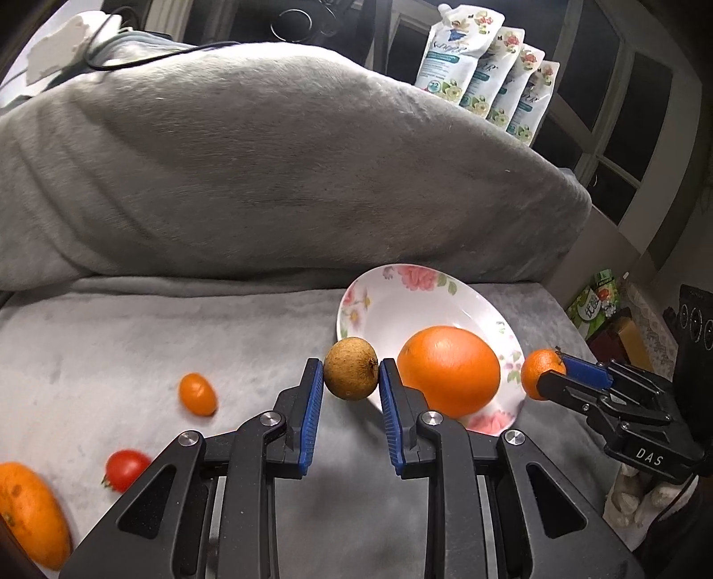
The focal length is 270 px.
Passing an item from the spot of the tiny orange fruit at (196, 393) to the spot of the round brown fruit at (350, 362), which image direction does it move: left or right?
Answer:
Right.
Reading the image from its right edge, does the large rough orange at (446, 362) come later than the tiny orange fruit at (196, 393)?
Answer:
No.
